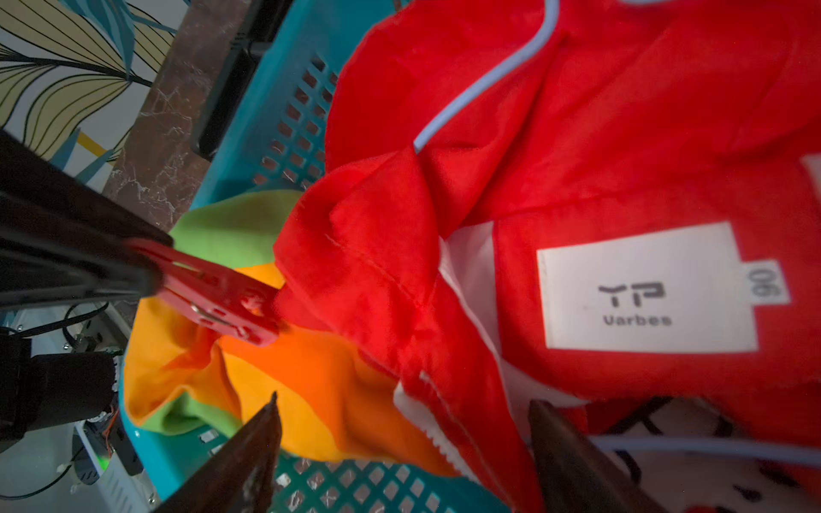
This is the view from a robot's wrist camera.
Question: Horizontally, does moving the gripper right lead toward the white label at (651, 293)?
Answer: yes

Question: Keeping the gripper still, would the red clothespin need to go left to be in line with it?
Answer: no

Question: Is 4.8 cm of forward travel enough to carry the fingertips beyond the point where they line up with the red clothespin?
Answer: yes

